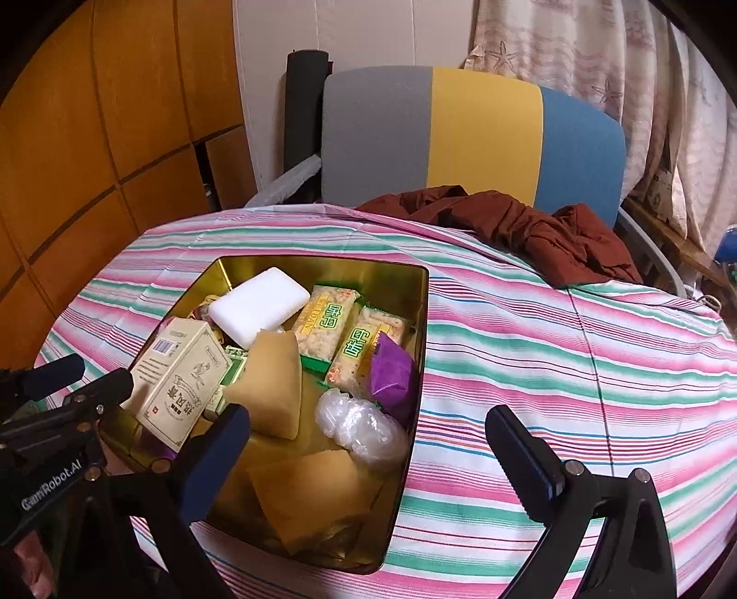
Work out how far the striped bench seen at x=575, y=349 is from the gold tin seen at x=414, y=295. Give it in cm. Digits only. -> 20.9
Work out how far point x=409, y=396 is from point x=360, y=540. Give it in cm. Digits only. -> 11.9
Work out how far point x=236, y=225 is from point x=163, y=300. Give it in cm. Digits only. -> 22.7
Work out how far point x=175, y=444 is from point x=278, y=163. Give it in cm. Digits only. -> 142.1
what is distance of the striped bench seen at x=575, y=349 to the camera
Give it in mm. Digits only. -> 269
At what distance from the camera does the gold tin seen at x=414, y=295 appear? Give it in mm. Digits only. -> 317
